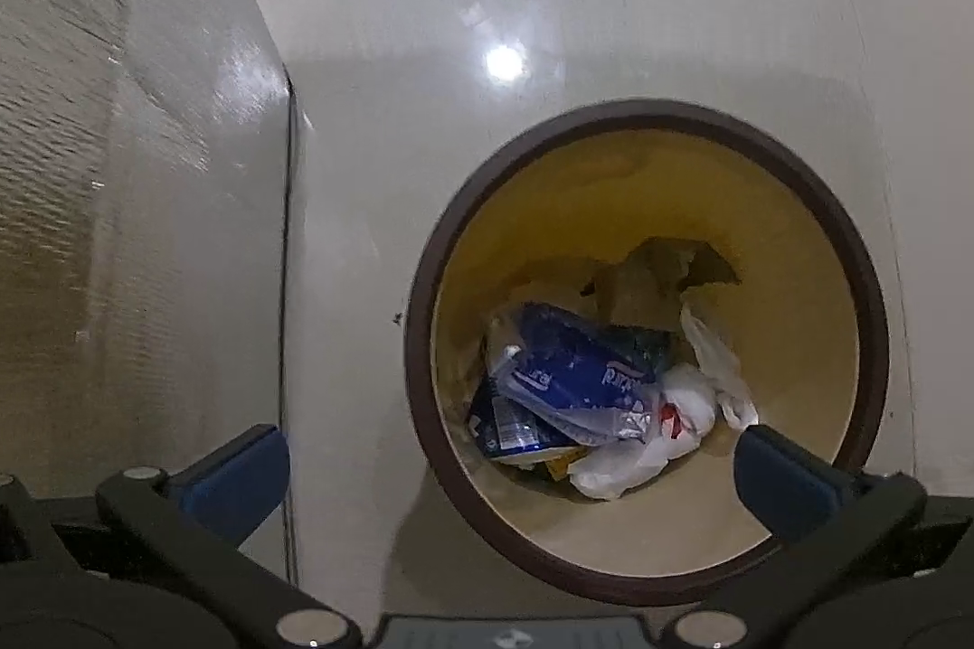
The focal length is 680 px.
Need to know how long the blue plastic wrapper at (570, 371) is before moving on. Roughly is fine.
About 12 cm
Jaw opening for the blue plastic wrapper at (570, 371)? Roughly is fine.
About 8 cm
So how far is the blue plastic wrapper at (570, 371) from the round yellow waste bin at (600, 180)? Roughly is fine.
About 13 cm
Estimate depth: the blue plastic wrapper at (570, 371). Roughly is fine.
About 45 cm
